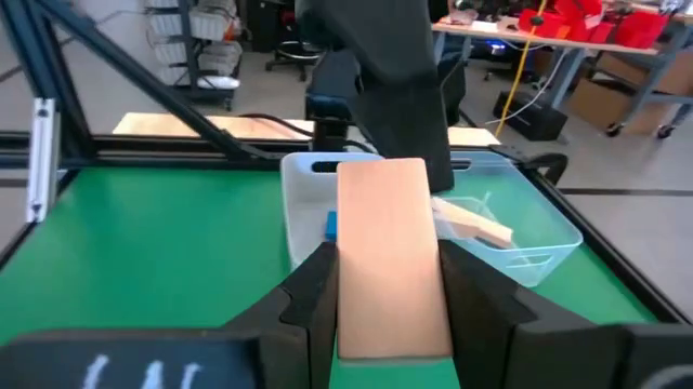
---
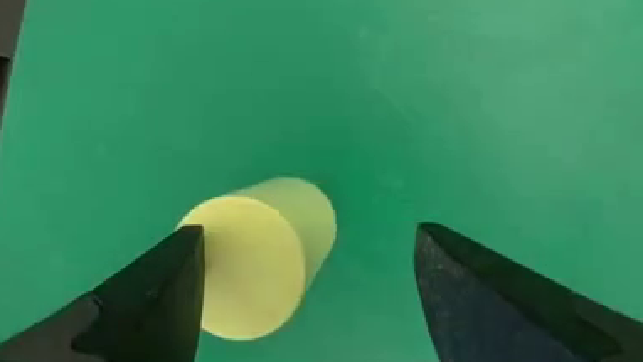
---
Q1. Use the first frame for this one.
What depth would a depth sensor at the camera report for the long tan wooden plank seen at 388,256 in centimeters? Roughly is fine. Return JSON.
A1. {"estimate_cm": 10}

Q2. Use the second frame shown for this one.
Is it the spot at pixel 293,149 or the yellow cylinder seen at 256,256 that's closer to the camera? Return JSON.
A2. {"estimate": "yellow cylinder seen at 256,256"}

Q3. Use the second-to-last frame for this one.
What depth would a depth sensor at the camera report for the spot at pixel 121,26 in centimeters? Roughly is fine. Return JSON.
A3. {"estimate_cm": 331}

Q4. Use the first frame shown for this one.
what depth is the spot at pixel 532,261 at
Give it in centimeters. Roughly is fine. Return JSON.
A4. {"estimate_cm": 39}

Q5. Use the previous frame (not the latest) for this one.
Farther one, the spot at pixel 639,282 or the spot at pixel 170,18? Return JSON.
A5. {"estimate": "spot at pixel 170,18"}

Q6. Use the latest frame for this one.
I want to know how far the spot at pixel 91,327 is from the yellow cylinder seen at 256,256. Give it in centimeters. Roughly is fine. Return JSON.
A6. {"estimate_cm": 4}

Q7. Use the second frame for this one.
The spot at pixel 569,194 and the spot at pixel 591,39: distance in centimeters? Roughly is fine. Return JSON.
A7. {"estimate_cm": 4}

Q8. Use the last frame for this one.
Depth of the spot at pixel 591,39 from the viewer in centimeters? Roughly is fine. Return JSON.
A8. {"estimate_cm": 15}

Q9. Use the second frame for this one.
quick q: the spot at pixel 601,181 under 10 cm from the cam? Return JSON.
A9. {"estimate": false}

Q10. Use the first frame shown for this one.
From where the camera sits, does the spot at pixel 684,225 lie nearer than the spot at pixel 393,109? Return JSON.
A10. {"estimate": false}

